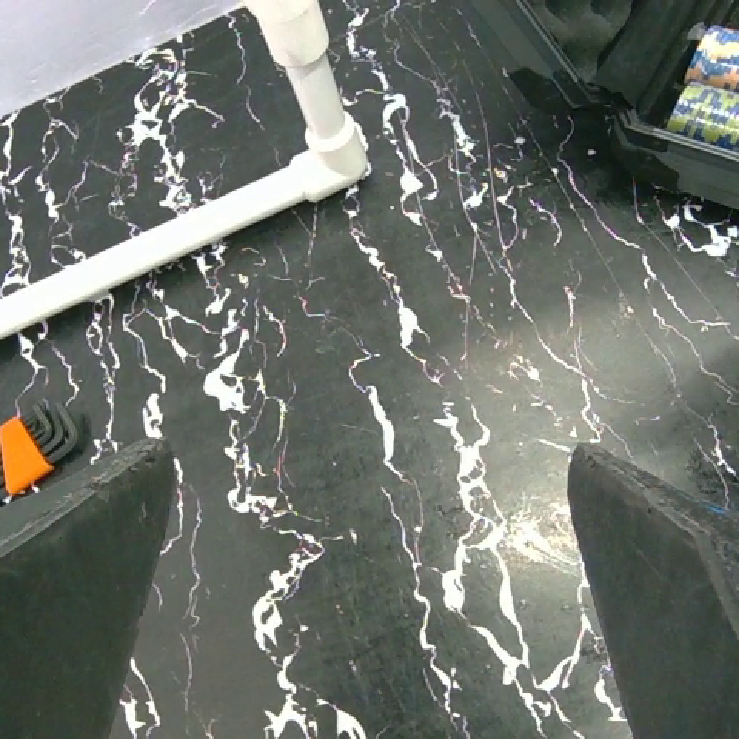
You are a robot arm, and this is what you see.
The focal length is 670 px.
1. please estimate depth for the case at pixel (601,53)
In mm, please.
394
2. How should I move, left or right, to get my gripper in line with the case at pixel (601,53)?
right
